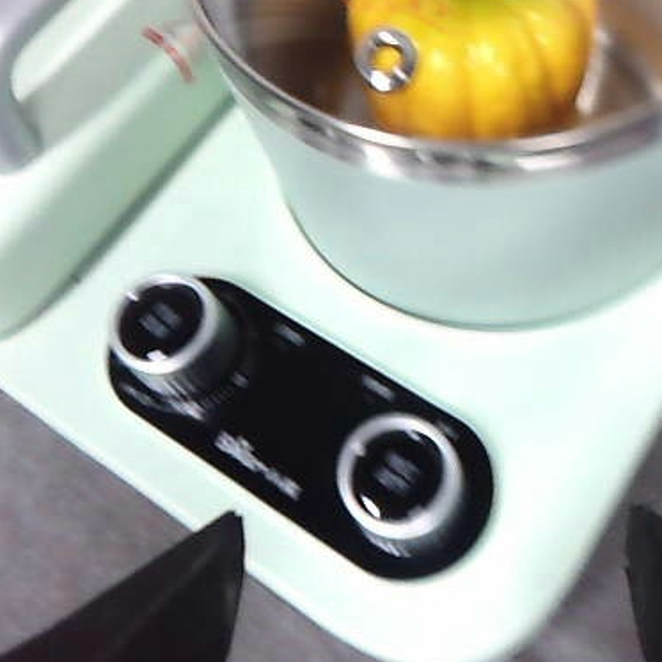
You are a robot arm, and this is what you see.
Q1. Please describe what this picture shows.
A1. A robot's or hand-held gripper's dark jaws are near a mint green cooking appliance with two knobs on a black panel and a pot holding a yellow-orange pumpkin-like object.

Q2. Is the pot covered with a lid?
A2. No, the pot is open at the top.

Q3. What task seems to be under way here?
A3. It looks like the gripper is working with a mint green cooker, perhaps to turn a knob or to handle the yellow-orange item in the pot.

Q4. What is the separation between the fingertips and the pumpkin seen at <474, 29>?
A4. approximately 15.7 centimeters

